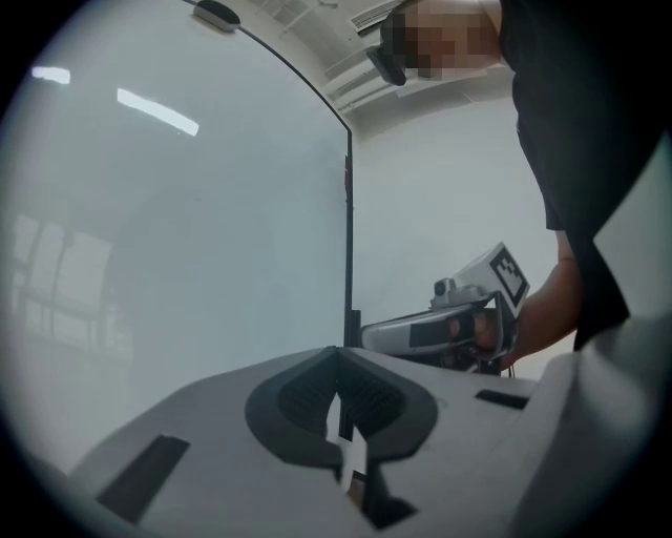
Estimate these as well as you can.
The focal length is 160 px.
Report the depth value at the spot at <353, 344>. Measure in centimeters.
29.0 cm.
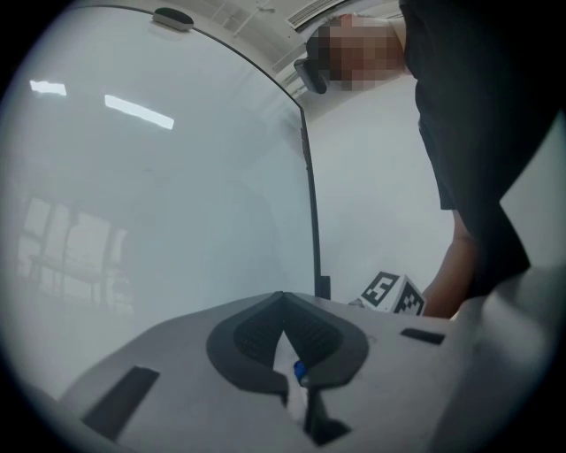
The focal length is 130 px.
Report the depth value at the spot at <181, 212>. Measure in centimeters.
11.3 cm.
